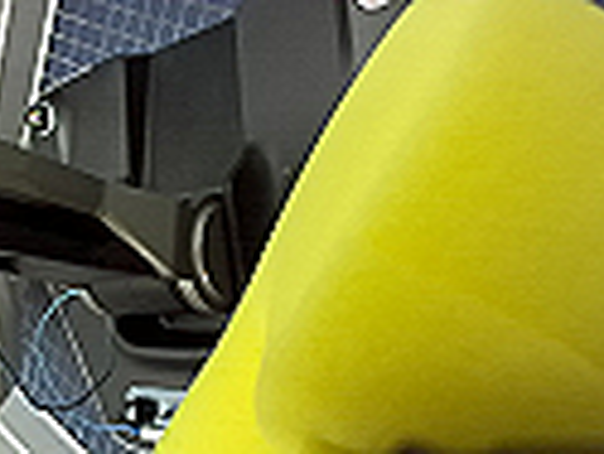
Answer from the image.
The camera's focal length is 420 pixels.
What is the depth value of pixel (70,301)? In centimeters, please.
Approx. 60.8 cm.
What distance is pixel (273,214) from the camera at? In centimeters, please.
Approx. 46.2 cm.
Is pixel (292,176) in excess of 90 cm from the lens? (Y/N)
N.
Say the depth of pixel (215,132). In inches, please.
Approx. 21.7 in.
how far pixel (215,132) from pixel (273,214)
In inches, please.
Approx. 6.4 in.
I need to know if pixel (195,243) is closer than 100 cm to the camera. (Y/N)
Y.
